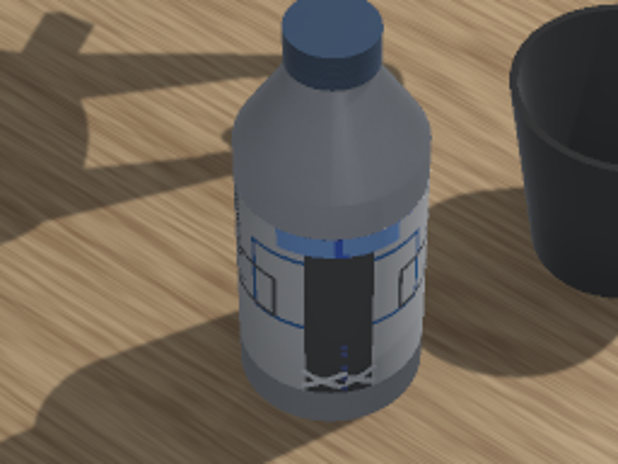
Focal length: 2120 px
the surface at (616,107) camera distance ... 77.1 cm
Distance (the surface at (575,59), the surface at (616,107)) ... 2.9 cm
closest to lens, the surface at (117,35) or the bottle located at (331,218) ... the bottle located at (331,218)
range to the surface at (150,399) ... 72.4 cm
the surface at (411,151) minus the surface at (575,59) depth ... -10.5 cm
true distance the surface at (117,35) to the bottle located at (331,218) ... 23.3 cm
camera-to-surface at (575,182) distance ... 70.5 cm
